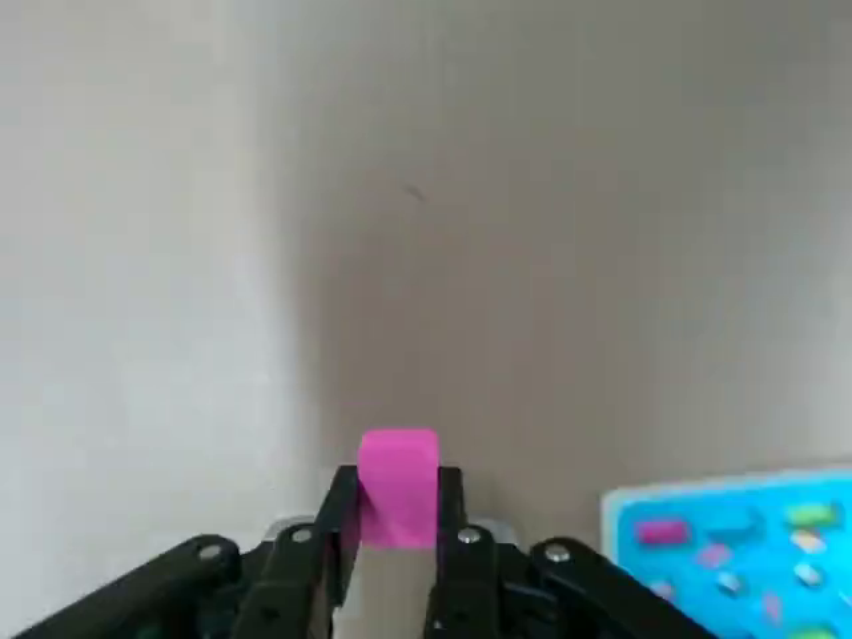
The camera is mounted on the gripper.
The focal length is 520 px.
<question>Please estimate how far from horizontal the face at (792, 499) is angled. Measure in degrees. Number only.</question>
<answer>2</answer>
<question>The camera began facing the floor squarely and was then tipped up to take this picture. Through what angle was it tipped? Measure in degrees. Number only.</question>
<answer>11</answer>
